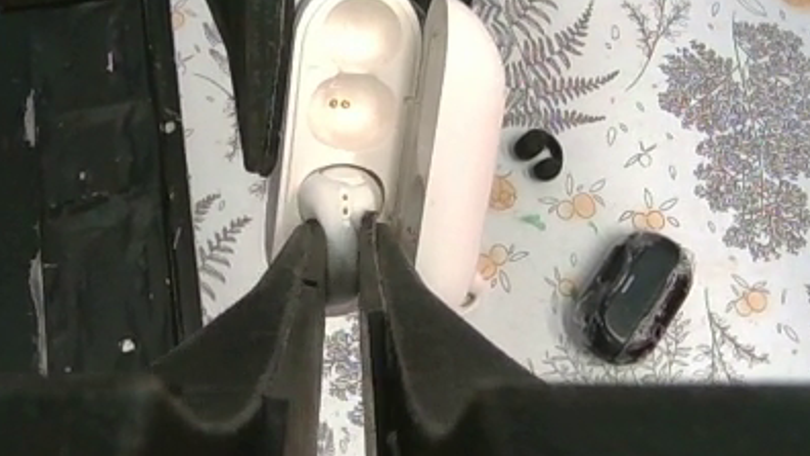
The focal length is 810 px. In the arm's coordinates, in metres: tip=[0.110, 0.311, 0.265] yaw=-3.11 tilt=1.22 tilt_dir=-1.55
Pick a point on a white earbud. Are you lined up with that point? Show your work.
White earbud: at (338, 195)
Where the gripper would land if lowered vertically: (343, 241)
Offset right in the image ≈ -0.001 m
Offset up in the image ≈ 0.007 m
Image right, in the arm's axes = (cos(yaw), sin(yaw)) = (cos(-3.11), sin(-3.11)) = (-1.000, -0.032)
Image up, in the arm's axes = (-sin(yaw), cos(yaw)) = (0.032, -1.000)
Move = offset right × image right + offset up × image up = -0.001 × (-1.000, -0.032) + 0.007 × (0.032, -1.000) = (0.001, -0.007) m
New position = tip + move = (0.110, 0.311) + (0.001, -0.007) = (0.111, 0.304) m
Distance to move = √(0.001² + (-0.007)²) = 0.007 m
Lined up (within 0.02 m)? 0.007 < 0.02, so yes
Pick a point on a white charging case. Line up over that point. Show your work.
White charging case: at (397, 97)
Where the gripper would land if lowered vertically: (343, 241)
Offset right in the image ≈ 0.010 m
Offset up in the image ≈ 0.025 m
Image right, in the arm's axes = (cos(yaw), sin(yaw)) = (cos(-3.11), sin(-3.11)) = (-1.000, -0.032)
Image up, in the arm's axes = (-sin(yaw), cos(yaw)) = (0.032, -1.000)
Move = offset right × image right + offset up × image up = 0.010 × (-1.000, -0.032) + 0.025 × (0.032, -1.000) = (-0.009, -0.025) m
New position = tip + move = (0.110, 0.311) + (-0.009, -0.025) = (0.101, 0.286) m
Distance to move = √((-0.009)² + (-0.025)²) = 0.027 m
Lined up before the move (within 0.02 m)? 0.027 ≥ 0.02, so no
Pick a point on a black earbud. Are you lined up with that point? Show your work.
Black earbud: at (538, 140)
Where the gripper would land if lowered vertically: (343, 241)
Offset right in the image ≈ 0.097 m
Offset up in the image ≈ 0.105 m
Image right, in the arm's axes = (cos(yaw), sin(yaw)) = (cos(-3.11), sin(-3.11)) = (-1.000, -0.032)
Image up, in the arm's axes = (-sin(yaw), cos(yaw)) = (0.032, -1.000)
Move = offset right × image right + offset up × image up = 0.097 × (-1.000, -0.032) + 0.105 × (0.032, -1.000) = (-0.094, -0.108) m
New position = tip + move = (0.110, 0.311) + (-0.094, -0.108) = (0.016, 0.203) m
Distance to move = √((-0.094)² + (-0.108)²) = 0.143 m
Lined up (within 0.02 m)? 0.143 ≥ 0.02, so no
